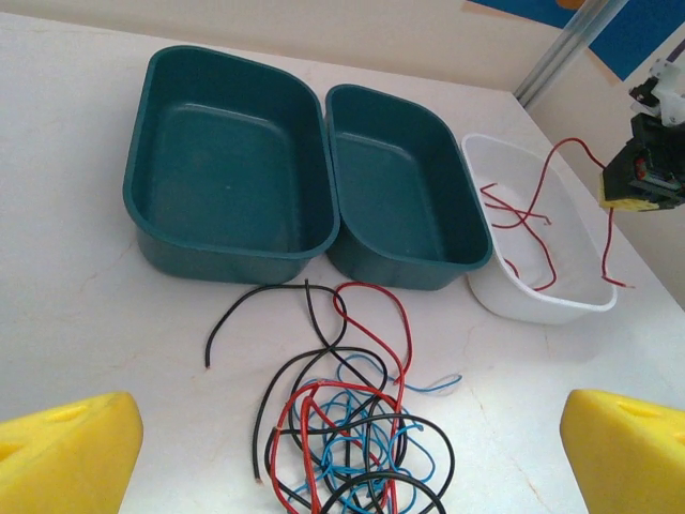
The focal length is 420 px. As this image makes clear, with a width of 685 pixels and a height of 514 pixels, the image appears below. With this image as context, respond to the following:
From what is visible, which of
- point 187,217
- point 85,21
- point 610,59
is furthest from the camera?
point 610,59

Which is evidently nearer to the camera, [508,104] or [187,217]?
[187,217]

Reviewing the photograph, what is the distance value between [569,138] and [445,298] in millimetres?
568

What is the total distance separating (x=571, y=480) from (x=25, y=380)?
1.426 feet

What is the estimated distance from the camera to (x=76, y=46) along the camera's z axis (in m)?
0.440

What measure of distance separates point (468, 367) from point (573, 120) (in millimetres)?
620

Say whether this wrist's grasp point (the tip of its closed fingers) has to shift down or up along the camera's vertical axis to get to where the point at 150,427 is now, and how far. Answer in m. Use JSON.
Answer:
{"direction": "down", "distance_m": 0.077}

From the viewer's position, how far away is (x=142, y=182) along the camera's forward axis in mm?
342

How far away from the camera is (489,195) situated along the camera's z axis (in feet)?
1.880

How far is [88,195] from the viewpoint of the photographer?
13.71 inches

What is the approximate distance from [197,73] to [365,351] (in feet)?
1.057

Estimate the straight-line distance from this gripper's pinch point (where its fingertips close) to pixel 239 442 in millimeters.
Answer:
227

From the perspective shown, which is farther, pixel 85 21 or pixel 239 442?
pixel 85 21

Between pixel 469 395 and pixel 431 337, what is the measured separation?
0.200ft

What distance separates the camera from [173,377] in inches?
11.59

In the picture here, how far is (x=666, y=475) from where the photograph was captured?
65mm

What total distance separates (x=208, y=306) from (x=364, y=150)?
288 millimetres

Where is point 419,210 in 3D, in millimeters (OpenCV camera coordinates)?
(90, -54, 499)

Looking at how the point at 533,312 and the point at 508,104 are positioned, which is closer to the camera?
the point at 533,312

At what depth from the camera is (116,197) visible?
35.7 cm

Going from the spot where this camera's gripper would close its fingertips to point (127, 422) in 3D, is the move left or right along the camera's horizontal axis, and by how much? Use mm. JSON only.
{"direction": "left", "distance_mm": 48}

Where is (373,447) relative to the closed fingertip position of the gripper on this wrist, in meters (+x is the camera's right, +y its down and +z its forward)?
(0.021, 0.110, 0.224)

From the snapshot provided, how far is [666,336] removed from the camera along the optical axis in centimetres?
55.4

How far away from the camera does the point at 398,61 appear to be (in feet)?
2.227

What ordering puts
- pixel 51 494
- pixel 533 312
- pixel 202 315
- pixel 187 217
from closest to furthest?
1. pixel 51 494
2. pixel 202 315
3. pixel 187 217
4. pixel 533 312

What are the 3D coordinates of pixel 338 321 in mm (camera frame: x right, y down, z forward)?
(-4, 58, 373)

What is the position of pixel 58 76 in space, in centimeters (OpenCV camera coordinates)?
(-27.9, -17.6, 40.8)
